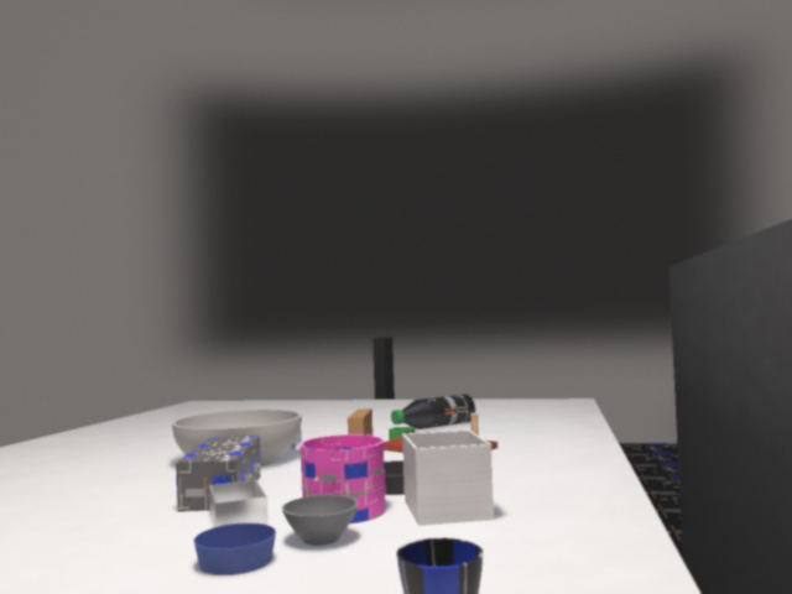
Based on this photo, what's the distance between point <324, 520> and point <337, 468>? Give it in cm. 9.1
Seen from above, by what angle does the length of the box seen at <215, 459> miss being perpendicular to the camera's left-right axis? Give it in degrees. 2
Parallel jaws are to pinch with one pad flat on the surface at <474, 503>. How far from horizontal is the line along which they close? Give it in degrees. 0
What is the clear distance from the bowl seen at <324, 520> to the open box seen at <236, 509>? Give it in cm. 3.8
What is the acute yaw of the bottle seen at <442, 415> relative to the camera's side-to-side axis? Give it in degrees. 33
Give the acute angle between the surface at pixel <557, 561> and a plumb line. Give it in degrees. 90
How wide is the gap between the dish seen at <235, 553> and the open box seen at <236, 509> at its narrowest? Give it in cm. 5.3
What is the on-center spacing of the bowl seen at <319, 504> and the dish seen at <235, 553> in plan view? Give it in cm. 9.4
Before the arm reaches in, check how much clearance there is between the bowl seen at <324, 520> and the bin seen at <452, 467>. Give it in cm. 6.8
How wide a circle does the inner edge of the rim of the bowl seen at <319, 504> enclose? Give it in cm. 7.5
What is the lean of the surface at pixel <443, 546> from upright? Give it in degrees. 6
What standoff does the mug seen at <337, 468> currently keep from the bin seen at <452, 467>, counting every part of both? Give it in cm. 2.7
